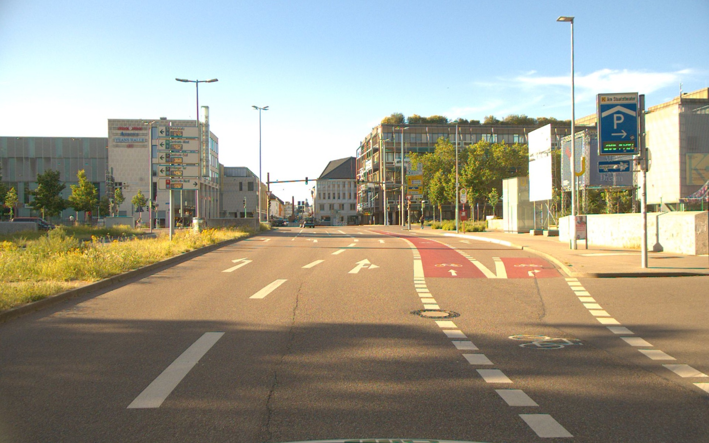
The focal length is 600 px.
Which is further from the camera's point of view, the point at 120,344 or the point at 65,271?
the point at 65,271

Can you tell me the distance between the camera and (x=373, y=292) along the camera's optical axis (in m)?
11.6

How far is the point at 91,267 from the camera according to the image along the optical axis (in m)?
12.7

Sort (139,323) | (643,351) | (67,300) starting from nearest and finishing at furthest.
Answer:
1. (643,351)
2. (139,323)
3. (67,300)

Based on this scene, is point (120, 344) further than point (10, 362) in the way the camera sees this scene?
Yes

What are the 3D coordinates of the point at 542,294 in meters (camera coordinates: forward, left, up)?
(11.46, -3.50, -1.40)

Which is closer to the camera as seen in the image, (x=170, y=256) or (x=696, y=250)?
(x=170, y=256)

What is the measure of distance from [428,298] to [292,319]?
3.17 m

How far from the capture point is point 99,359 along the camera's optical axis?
624 centimetres

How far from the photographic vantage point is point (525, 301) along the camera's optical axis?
34.6ft

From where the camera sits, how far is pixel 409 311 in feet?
31.6

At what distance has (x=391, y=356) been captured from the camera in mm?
6537

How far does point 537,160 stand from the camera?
134ft

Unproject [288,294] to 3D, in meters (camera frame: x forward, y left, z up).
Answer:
(11.11, 1.33, -1.36)

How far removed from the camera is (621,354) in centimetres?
677

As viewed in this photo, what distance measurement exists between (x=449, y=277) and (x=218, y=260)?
7.98 m

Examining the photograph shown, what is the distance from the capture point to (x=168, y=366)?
19.8 feet

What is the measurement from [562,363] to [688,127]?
2898 inches

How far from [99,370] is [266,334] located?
2.22 metres

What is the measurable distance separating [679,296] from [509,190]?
3791 centimetres

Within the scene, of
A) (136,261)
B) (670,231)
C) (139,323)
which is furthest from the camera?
(670,231)

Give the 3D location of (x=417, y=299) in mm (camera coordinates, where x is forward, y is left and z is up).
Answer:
(10661, -1030, -1400)

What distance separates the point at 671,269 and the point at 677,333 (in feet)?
24.2
